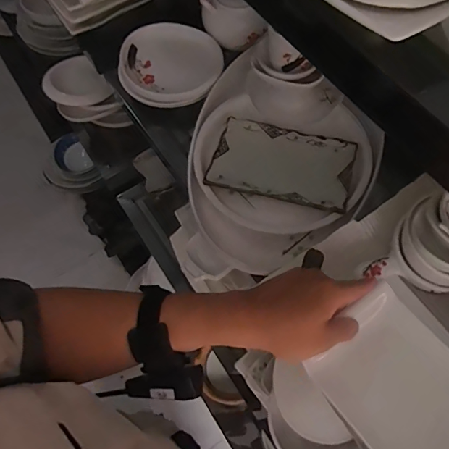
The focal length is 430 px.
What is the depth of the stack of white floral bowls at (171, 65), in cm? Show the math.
Opposite edges: (118, 65), (224, 65)
Physical size ~ 18.1 cm
Apparent size = 224 - 118 = 106 px
Depth = focal length * physical size / apparent size = 430 * 18.1 / 106 = 73.4 cm
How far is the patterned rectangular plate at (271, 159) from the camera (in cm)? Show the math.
Opposite edges: (210, 160), (348, 190)
Physical size ~ 20.5 cm
Apparent size = sqrt((348 - 210)**2 + (190 - 160)**2) = 141 px
Depth = focal length * physical size / apparent size = 430 * 20.5 / 141 = 62.5 cm
